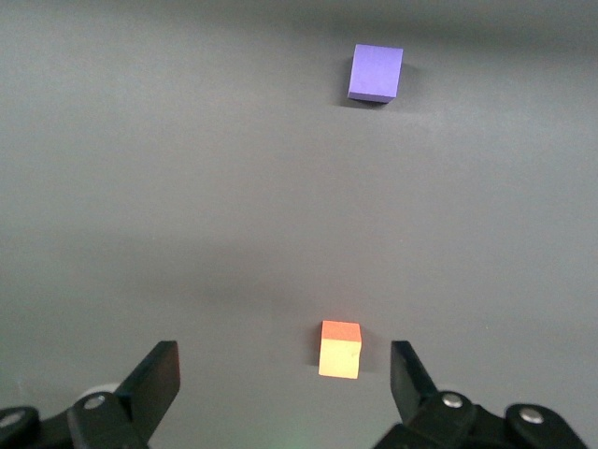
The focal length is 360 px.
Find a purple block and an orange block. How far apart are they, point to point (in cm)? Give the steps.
Purple block: pixel (377, 65), depth: about 46.3 cm
Orange block: pixel (341, 337), depth: about 55.4 cm
Difference across the image: about 37.9 cm
Depth difference = 55.4 - 46.3 = 9.1 cm
Distance = sqrt(difference across the image^2 + depth difference^2) = sqrt(37.9^2 + 9.1^2) = 39.0 cm
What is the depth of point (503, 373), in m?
0.590
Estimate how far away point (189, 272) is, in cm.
60.6
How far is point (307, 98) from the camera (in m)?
0.535
